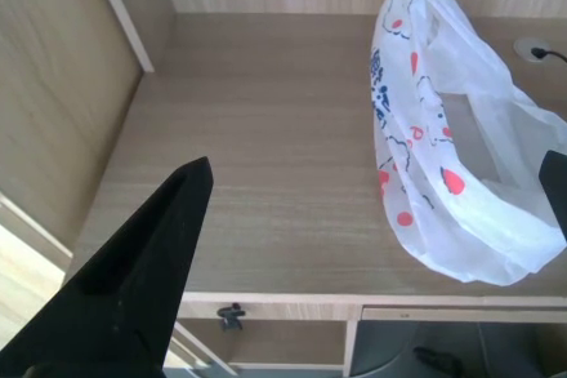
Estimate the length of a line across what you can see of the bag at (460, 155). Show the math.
Physical size ≈ 26.0 cm
Edge pixels: (371, 59), (553, 256)
Size in the image = √((553 - 371)² + (256 - 59)²) = 268 px
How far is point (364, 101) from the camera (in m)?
0.532
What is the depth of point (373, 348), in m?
0.982
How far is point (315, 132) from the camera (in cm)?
50.5
